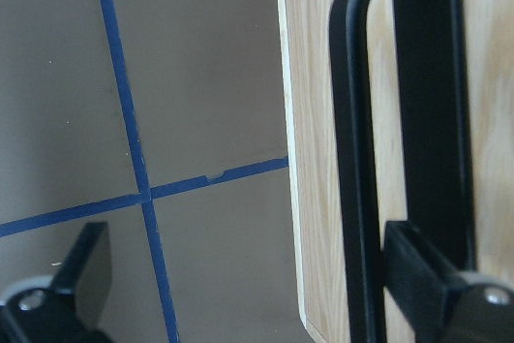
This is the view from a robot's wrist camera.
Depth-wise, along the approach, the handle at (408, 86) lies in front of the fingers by 2.7 centimeters.
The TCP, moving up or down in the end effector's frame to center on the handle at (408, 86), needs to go 4.9 centimeters up.
